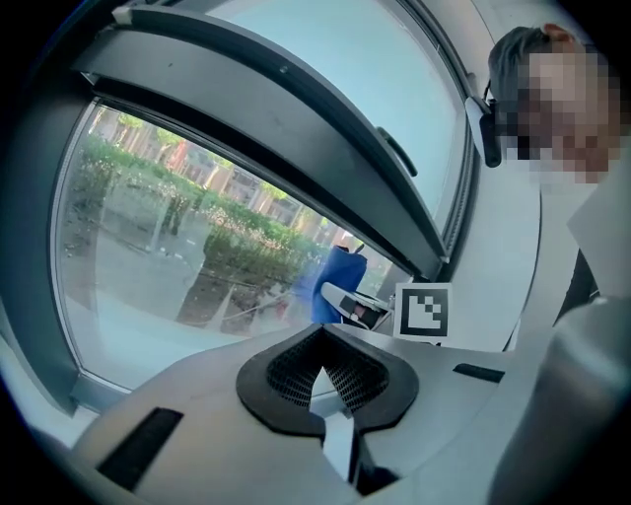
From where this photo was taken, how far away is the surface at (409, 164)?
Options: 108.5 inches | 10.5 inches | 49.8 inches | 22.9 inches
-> 10.5 inches
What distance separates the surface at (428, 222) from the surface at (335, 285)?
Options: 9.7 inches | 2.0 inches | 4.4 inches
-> 9.7 inches
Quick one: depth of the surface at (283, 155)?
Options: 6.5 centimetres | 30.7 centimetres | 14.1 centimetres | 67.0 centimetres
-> 14.1 centimetres
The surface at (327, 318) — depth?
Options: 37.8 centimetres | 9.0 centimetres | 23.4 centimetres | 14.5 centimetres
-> 23.4 centimetres
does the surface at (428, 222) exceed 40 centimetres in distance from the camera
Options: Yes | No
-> No
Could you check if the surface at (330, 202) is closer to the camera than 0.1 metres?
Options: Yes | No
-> No
